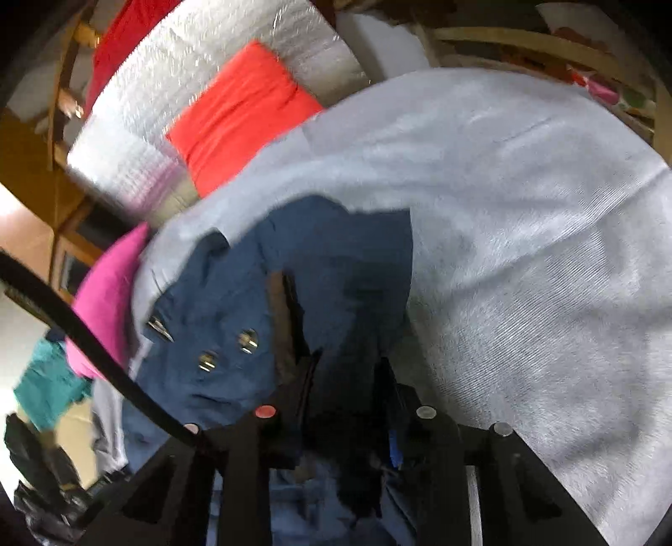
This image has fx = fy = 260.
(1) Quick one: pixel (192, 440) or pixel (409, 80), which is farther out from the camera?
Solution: The more distant is pixel (409, 80).
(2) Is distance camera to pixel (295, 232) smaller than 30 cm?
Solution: Yep
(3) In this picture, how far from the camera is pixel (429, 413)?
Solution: Roughly 7.7 cm.
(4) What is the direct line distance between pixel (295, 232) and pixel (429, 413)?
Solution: Straight line: 14.7 cm.
